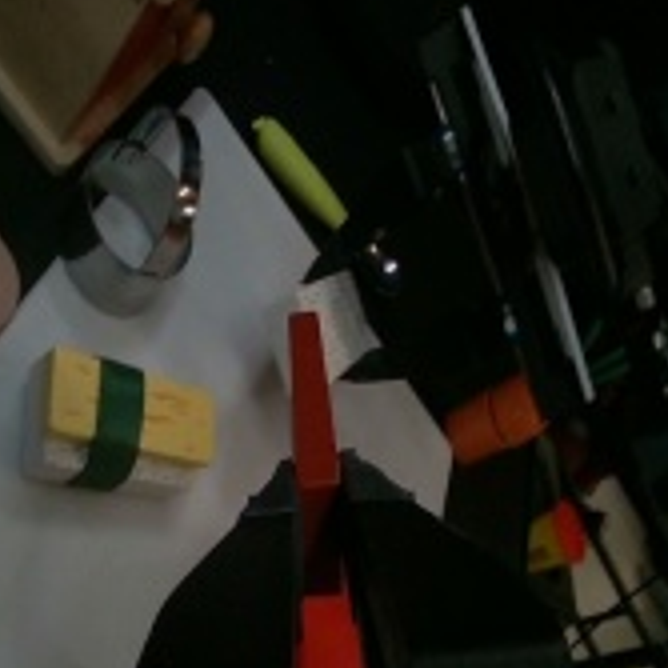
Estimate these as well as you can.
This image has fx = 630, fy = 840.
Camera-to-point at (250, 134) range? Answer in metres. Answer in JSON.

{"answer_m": 0.44}

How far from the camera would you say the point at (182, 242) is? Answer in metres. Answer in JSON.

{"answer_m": 0.28}

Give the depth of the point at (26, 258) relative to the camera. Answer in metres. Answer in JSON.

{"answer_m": 0.29}

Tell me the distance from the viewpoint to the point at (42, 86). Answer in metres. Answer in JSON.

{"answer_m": 0.30}

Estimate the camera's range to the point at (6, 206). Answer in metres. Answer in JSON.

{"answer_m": 0.29}

